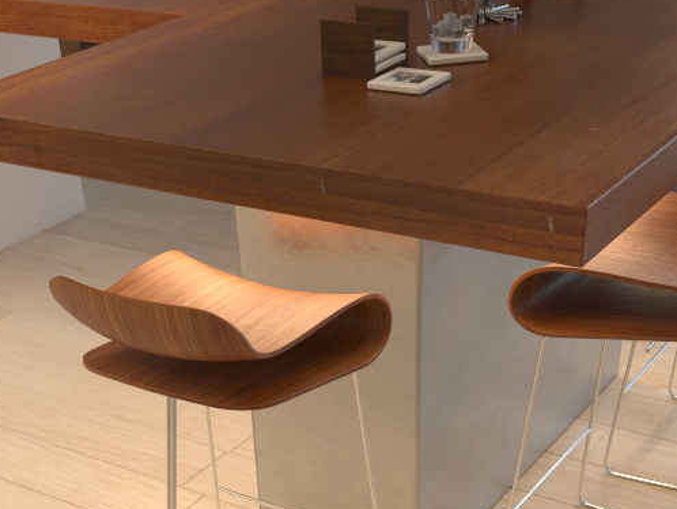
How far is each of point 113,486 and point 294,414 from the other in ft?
1.97

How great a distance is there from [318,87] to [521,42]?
0.40 meters

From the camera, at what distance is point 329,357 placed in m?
1.88

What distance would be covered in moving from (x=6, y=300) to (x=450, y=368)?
1.90 metres

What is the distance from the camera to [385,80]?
1.95m

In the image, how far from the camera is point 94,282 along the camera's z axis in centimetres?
374

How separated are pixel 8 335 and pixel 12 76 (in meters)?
1.41

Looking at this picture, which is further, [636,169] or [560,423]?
[560,423]

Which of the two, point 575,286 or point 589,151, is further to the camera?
point 575,286

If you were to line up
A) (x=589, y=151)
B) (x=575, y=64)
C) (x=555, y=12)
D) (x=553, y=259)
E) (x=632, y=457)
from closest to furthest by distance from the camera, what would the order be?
1. (x=553, y=259)
2. (x=589, y=151)
3. (x=575, y=64)
4. (x=555, y=12)
5. (x=632, y=457)

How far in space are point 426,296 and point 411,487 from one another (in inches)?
14.5

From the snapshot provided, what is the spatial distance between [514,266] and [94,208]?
236cm

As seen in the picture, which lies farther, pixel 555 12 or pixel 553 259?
pixel 555 12

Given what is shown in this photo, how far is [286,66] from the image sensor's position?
2.12 metres

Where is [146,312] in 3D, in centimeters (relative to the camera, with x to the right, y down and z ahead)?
(-26, 8, 163)

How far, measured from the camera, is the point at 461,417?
2.26 m

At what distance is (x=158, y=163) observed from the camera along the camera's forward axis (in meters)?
1.78

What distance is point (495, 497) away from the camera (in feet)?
8.18

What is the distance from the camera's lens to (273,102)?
1919 mm

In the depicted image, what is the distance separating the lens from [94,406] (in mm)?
2987

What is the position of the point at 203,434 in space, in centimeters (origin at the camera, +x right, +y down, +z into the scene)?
(-32, 42, 283)

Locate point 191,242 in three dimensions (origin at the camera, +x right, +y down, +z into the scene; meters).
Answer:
(-0.48, -0.04, 4.01)

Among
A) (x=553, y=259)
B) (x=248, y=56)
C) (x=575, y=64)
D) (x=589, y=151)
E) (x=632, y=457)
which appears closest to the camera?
(x=553, y=259)
